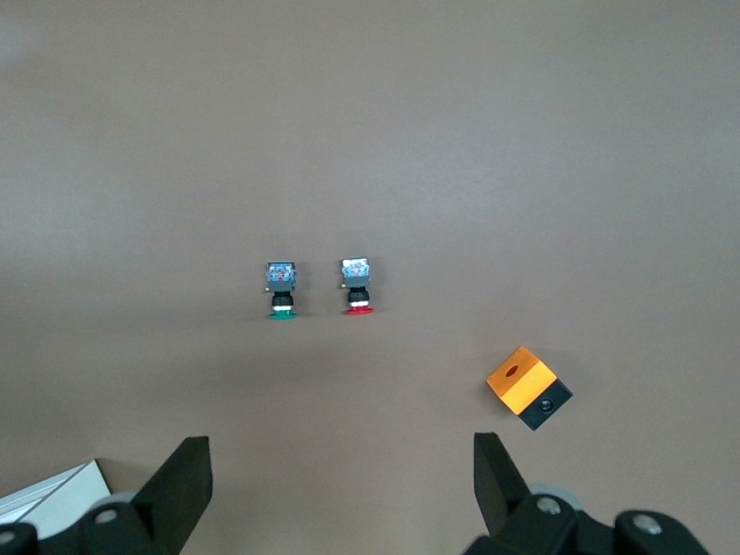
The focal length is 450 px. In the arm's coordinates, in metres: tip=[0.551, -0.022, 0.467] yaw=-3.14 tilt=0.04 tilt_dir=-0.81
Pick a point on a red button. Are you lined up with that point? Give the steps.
Red button: pixel (356, 285)
Spot straight below the gripper: (370, 292)
Offset right in the picture ≈ -0.019 m
Offset up in the picture ≈ 0.013 m
Picture right, in the arm's axes = (cos(yaw), sin(yaw)) = (cos(-3.14), sin(-3.14)) = (-1.000, -0.002)
Picture up, in the arm's axes = (-sin(yaw), cos(yaw)) = (0.002, -1.000)
Move = offset right * picture right + offset up * picture up = -0.019 * (-1.000, -0.002) + 0.013 * (0.002, -1.000) = (0.019, -0.013) m
Goal = tip + move = (0.551, -0.022) + (0.019, -0.013) = (0.570, -0.035) m
Length of the move = sqrt(0.019^2 + (-0.013)^2) = 0.023 m
Lined up (within 0.02 m)? 0.023 >= 0.02, so no
